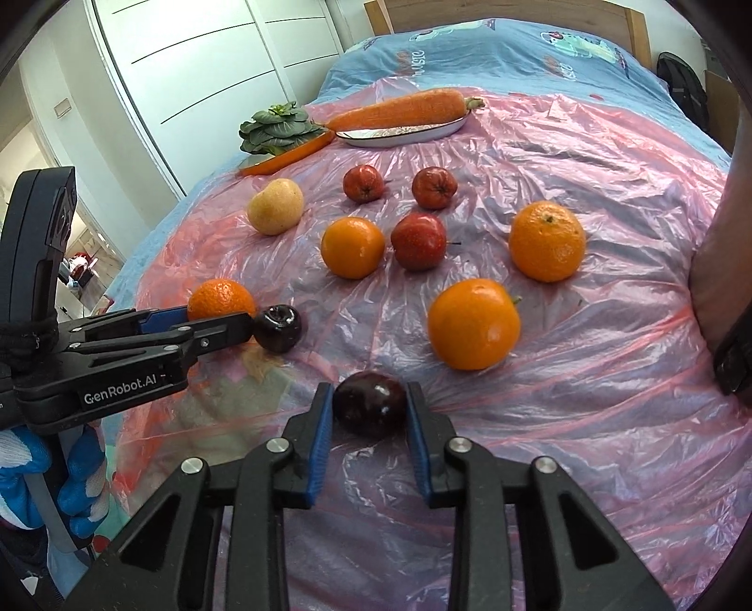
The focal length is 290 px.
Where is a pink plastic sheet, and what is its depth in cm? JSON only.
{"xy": [604, 385], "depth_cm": 8.7}
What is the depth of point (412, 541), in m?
0.08
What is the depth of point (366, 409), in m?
0.10
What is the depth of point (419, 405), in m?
0.10
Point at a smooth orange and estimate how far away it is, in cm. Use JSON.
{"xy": [353, 245], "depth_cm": 16.2}
